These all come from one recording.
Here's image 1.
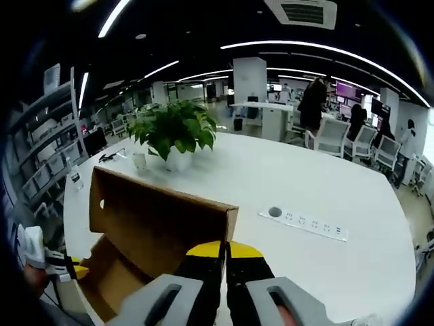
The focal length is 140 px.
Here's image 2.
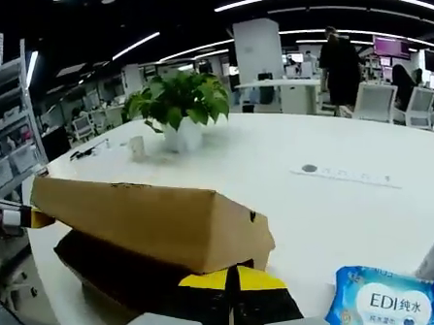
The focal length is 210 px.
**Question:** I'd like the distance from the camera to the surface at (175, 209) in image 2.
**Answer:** 9.9 cm

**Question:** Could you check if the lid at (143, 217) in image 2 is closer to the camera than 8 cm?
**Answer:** No

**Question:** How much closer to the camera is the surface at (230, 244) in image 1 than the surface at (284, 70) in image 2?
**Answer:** 496.2 cm

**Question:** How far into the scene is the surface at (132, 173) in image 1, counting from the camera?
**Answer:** 63.2 cm

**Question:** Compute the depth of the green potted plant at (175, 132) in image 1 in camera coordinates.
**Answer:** 48.9 cm

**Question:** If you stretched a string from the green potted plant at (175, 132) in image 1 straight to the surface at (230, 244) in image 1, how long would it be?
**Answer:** 47.7 cm

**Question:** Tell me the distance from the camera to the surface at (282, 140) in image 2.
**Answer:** 69.5 cm

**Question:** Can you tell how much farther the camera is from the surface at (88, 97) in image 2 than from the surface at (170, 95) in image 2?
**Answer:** 457.3 cm

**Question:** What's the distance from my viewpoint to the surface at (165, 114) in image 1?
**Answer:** 43.5 cm

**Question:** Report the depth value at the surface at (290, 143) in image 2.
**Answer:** 66.8 cm

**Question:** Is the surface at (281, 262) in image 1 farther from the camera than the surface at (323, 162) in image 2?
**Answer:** No

